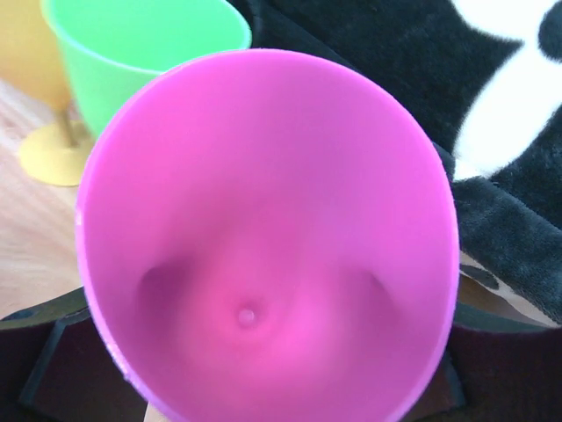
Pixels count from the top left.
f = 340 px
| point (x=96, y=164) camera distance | 0.064 m |
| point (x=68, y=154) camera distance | 0.284 m |
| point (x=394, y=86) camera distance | 0.210 m |
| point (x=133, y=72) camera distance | 0.127 m |
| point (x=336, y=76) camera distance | 0.091 m |
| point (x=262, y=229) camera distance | 0.132 m |
